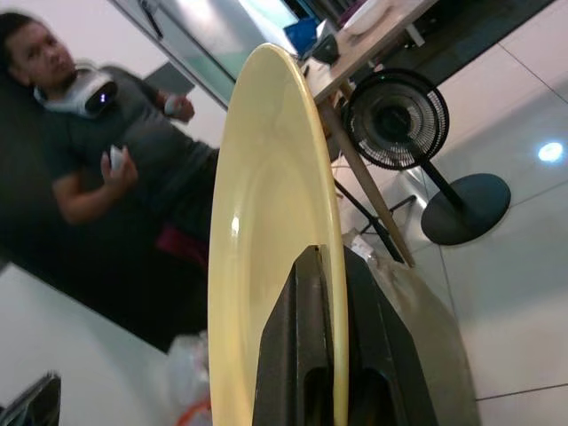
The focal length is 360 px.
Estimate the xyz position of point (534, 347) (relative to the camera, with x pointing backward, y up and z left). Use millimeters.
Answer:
(-846, -327, -590)

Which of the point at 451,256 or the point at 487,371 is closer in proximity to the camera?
the point at 487,371

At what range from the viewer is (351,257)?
0.304 ft

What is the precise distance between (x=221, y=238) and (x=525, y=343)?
94.2 cm

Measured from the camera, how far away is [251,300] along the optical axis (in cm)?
19.0

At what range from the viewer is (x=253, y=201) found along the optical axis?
19.3cm

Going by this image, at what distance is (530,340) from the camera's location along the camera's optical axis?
85.7cm

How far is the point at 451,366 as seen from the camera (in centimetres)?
89.9

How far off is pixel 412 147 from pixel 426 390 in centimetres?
110.7

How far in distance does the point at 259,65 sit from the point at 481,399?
1.002 metres

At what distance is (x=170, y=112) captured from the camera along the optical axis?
3.883 feet

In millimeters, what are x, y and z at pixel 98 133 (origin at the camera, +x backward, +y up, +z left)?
(-1114, 236, 583)

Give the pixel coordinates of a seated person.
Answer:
[106,151]

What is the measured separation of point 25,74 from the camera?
1066mm

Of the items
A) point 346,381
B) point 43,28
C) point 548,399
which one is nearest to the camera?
point 346,381

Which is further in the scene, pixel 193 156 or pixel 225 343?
pixel 193 156

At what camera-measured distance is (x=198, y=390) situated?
1.124 m

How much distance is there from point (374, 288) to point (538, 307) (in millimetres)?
1025
